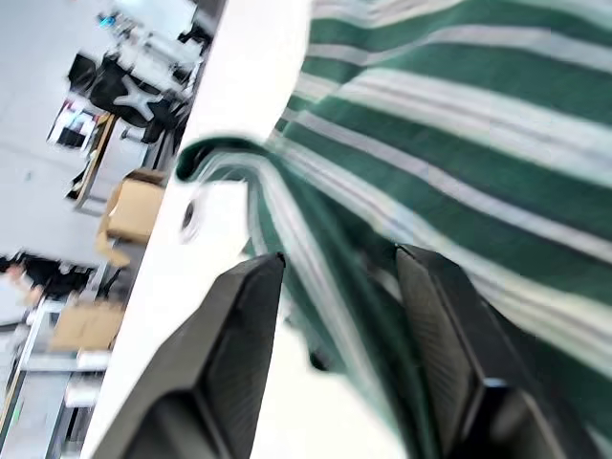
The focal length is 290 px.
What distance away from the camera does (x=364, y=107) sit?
12.2 cm

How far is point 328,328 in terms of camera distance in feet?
0.32

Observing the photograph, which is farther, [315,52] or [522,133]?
[315,52]

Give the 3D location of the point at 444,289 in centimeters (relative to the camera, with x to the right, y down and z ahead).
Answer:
(2.8, 1.0, 6.5)

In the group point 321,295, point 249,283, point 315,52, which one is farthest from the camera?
point 315,52

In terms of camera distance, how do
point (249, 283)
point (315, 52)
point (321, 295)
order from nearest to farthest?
point (249, 283) < point (321, 295) < point (315, 52)

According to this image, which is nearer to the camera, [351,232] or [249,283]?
[249,283]

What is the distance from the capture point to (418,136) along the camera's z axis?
0.347 feet

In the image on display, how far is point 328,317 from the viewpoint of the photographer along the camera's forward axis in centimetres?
9.7

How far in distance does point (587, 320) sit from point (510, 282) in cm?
1.9

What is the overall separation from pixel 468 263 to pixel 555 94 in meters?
0.06

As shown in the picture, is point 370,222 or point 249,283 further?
point 370,222

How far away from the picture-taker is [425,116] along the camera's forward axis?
0.10m

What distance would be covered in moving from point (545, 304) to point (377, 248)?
0.161 ft

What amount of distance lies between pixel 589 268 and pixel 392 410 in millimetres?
64

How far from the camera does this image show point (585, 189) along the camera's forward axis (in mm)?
78

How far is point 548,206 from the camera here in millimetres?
81

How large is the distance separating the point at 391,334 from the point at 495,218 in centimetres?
4.6

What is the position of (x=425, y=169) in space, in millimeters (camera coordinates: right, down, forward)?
(38, -27, 102)

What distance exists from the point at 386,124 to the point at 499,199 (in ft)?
0.17

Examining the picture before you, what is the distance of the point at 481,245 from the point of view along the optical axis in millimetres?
87

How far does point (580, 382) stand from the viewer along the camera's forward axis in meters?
0.07

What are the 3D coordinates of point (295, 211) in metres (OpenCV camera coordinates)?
(-0.009, -0.014, 0.114)
